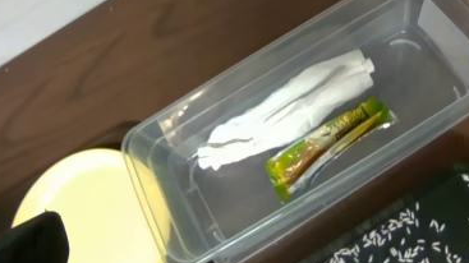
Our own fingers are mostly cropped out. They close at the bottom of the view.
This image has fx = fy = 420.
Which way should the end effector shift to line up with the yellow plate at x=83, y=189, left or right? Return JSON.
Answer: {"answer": "left"}
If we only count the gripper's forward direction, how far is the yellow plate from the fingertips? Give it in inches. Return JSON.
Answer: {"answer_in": 12.2}
